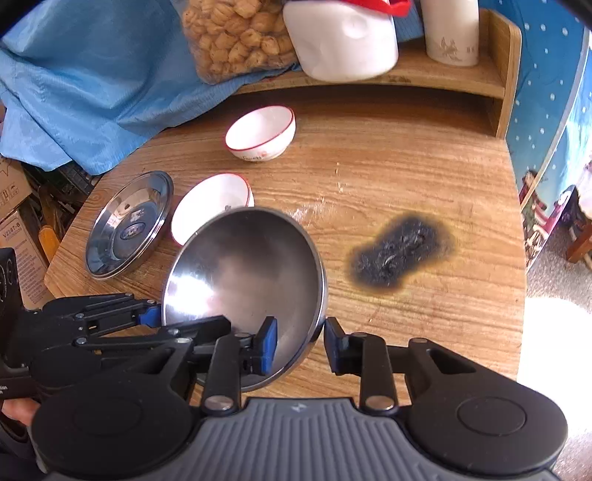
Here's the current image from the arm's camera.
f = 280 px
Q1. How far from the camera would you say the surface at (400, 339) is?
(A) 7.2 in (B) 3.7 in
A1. (A)

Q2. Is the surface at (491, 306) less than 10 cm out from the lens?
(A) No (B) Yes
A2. (A)

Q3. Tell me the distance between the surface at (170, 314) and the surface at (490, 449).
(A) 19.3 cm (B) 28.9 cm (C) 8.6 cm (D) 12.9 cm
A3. (A)

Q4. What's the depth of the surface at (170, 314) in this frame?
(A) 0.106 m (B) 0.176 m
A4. (B)

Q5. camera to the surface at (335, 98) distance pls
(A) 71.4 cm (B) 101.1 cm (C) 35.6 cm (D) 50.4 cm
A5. (C)

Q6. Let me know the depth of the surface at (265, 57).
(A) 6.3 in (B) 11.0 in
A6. (B)

